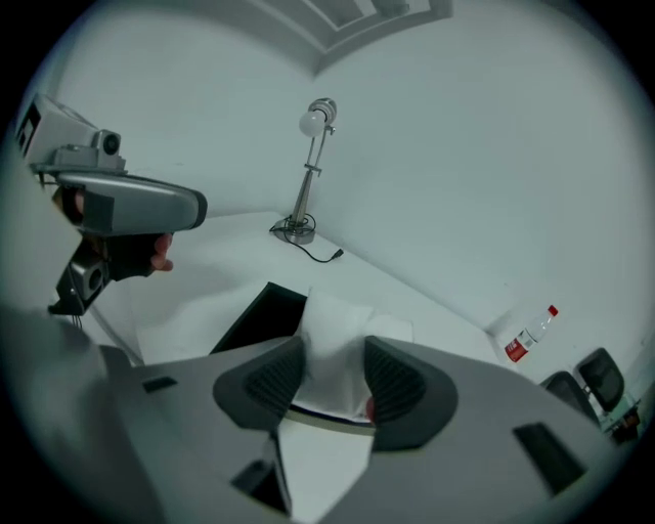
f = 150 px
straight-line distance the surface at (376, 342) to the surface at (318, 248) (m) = 0.454
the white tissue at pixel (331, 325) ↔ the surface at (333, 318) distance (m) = 0.006
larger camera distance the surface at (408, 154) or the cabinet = Not in view.
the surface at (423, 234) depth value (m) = 0.450
